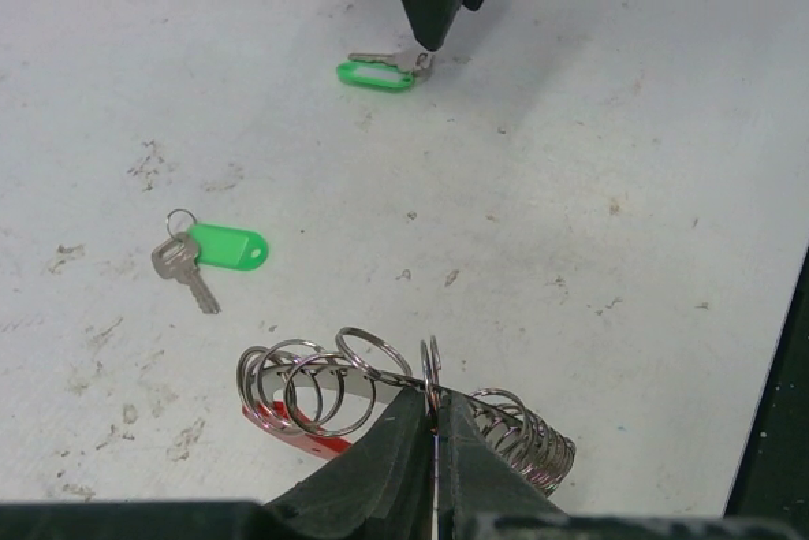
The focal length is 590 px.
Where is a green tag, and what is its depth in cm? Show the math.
Pixel: (234, 249)
Edge pixels: (196, 242), (267, 254)
Size in the image = √((267 - 196)² + (254 - 242)²) = 72 px
Real size ≈ 3.9 cm
Distance = focal length · real size / size in the image = 590 · 3.9 / 72 = 32.0 cm
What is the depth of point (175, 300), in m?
0.301
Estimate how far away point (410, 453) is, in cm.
10.2
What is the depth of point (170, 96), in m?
0.363
